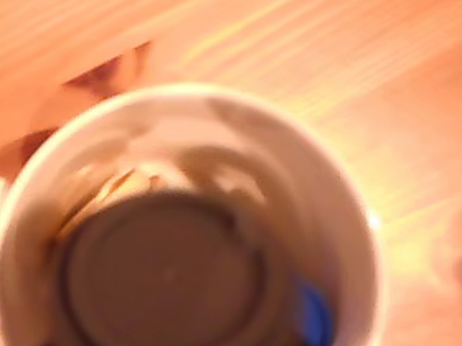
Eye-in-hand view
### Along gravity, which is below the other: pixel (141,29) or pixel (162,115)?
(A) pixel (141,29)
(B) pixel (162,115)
(A)

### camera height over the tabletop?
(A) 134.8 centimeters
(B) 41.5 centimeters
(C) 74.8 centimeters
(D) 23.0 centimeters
(D)

